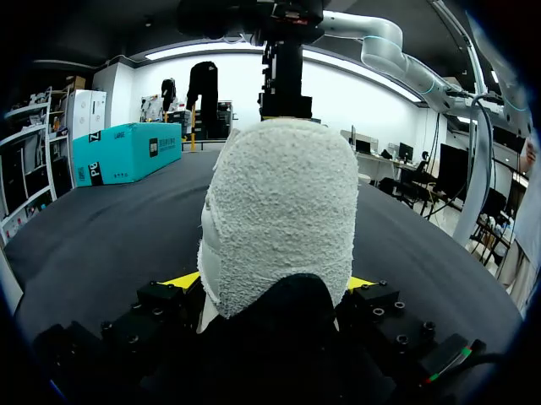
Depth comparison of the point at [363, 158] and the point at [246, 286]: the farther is the point at [363, 158].
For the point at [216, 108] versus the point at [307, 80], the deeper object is the point at [307, 80].
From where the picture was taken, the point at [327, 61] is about 7.6 feet away.
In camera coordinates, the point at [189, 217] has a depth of 0.8 feet.
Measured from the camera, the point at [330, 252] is 0.2 feet away.
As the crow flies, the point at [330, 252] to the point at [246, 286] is 0.1 feet.
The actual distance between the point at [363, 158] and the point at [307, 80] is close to 6.4 feet.
